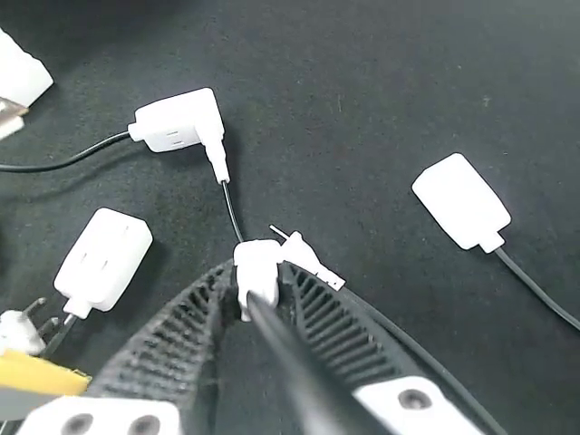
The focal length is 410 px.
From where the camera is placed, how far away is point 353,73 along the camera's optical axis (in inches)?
11.55

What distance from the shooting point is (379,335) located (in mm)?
94

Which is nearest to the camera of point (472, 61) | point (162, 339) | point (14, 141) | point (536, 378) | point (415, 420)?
point (415, 420)

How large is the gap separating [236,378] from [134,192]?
125mm

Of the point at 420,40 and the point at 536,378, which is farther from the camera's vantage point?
the point at 420,40

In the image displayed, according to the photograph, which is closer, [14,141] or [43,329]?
[43,329]

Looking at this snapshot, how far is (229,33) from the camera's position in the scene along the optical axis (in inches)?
12.31

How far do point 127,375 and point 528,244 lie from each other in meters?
0.229

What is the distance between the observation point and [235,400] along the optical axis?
0.200 m

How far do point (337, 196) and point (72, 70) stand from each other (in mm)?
212

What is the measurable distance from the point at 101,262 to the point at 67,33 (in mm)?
207

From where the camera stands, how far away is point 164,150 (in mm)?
262

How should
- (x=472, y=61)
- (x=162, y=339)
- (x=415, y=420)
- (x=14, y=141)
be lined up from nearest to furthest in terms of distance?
(x=415, y=420), (x=162, y=339), (x=14, y=141), (x=472, y=61)

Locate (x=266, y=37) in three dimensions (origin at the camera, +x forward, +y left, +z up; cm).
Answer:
(31.1, 1.3, 13.1)

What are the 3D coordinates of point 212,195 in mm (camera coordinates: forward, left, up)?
(251, 44, 10)

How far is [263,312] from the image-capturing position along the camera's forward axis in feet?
0.367

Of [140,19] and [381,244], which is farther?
[140,19]

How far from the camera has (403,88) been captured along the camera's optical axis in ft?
0.941

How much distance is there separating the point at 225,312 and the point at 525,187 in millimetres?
218

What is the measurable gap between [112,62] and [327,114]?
0.161m

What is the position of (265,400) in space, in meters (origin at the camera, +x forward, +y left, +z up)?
(0.200, 0.009, -0.091)

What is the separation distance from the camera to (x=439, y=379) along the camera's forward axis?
0.204 m

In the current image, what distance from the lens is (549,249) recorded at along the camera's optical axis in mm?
234
